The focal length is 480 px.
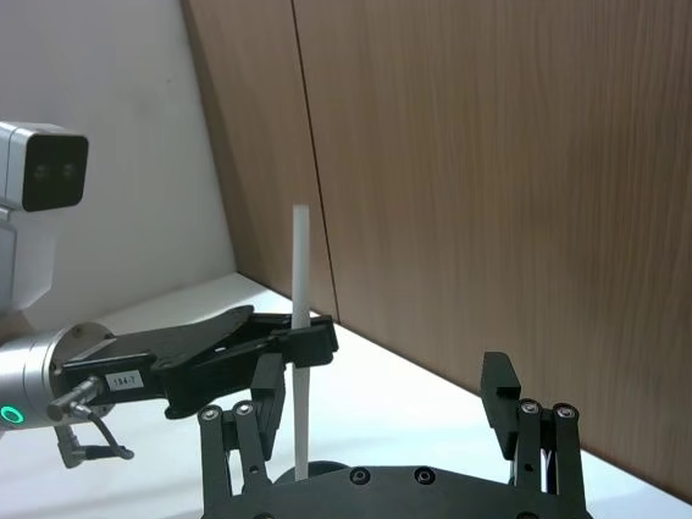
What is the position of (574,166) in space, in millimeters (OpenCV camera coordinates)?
(173, -71, 361)

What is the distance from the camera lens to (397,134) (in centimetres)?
50.7

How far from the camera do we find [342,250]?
66.8cm

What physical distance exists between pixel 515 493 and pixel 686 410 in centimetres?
32.3

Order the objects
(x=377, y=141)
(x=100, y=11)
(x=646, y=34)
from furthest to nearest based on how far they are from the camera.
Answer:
1. (x=100, y=11)
2. (x=377, y=141)
3. (x=646, y=34)

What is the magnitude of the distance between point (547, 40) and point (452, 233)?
19.9 cm

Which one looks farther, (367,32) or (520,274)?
(367,32)

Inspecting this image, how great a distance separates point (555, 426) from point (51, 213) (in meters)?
0.27

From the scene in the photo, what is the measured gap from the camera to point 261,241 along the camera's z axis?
87.3 centimetres

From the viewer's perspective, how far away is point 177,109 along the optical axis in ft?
2.88

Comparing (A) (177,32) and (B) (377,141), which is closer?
(B) (377,141)

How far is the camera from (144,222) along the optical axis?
89.5cm

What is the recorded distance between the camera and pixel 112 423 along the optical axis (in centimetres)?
57.8

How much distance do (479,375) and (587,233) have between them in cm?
21.5

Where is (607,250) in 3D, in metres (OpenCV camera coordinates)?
(0.199, -0.007, 0.361)

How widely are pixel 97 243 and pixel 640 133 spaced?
84.4 centimetres

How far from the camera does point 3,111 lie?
2.426 feet

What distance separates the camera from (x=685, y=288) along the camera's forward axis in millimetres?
324

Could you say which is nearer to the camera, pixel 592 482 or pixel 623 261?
pixel 623 261

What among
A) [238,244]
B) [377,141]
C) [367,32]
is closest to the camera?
[367,32]

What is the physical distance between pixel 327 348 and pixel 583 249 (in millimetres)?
246

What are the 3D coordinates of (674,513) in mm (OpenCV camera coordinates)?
(252, 195, 361)

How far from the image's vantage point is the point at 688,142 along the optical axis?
0.29 m
